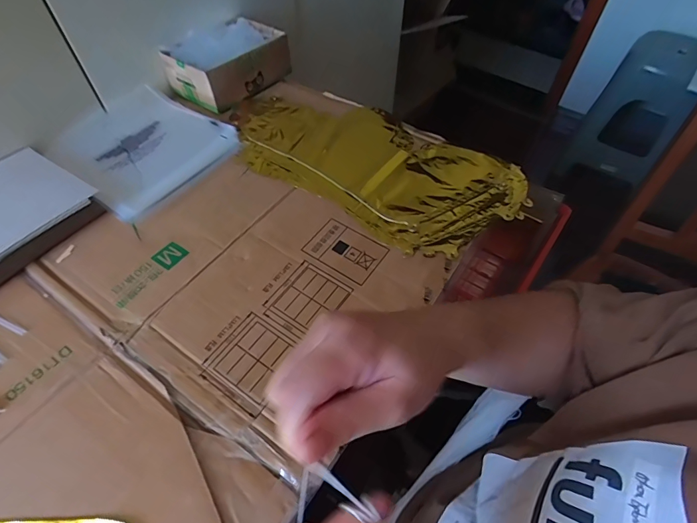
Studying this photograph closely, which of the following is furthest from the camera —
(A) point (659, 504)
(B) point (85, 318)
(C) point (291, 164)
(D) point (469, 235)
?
(C) point (291, 164)

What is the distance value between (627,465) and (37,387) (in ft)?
1.602

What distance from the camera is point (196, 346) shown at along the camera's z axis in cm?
40.3

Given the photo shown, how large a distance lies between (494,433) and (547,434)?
0.212 meters

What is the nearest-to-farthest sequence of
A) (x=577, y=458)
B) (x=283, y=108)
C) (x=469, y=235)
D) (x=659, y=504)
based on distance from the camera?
(x=659, y=504)
(x=577, y=458)
(x=469, y=235)
(x=283, y=108)

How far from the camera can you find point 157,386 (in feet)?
1.245

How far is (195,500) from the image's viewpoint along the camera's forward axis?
32.0cm

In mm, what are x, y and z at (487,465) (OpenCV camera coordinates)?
(128, 188, 356)

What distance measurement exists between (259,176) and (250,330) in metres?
0.246

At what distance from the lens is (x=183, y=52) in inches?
24.74

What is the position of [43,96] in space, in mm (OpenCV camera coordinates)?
(-464, -251, 588)

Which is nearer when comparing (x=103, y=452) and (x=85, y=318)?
(x=103, y=452)

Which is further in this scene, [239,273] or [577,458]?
[239,273]

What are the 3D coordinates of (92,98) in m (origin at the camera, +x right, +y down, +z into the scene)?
(-0.409, -0.260, 0.617)

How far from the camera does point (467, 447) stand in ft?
1.654

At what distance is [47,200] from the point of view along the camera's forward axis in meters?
0.503

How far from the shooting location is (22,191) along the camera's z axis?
51.1cm

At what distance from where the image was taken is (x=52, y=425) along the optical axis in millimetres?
356

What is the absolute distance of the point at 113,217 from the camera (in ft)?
1.687

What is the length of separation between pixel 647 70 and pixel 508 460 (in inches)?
88.04

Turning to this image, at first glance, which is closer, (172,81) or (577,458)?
(577,458)

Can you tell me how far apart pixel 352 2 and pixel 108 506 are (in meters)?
1.498

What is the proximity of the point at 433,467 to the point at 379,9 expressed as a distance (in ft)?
4.393
